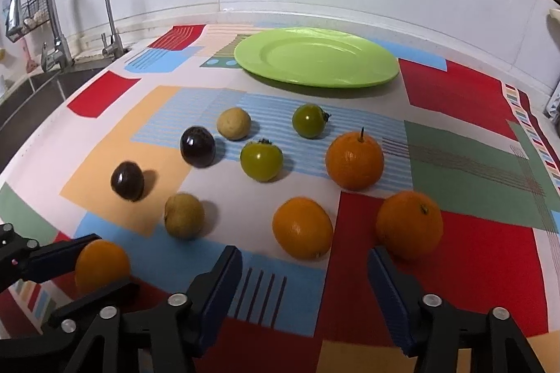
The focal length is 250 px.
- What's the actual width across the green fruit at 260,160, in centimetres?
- Roughly 2.9 centimetres.
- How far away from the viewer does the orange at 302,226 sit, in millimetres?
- The camera is 127 millimetres from the orange at 302,226.
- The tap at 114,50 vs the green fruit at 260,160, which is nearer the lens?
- That would be the green fruit.
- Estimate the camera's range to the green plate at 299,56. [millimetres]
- Somewhere near 317 millimetres.
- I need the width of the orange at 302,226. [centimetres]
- I'd say 3.0 centimetres.
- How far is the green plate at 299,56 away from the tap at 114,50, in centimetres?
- approx 40.7 centimetres
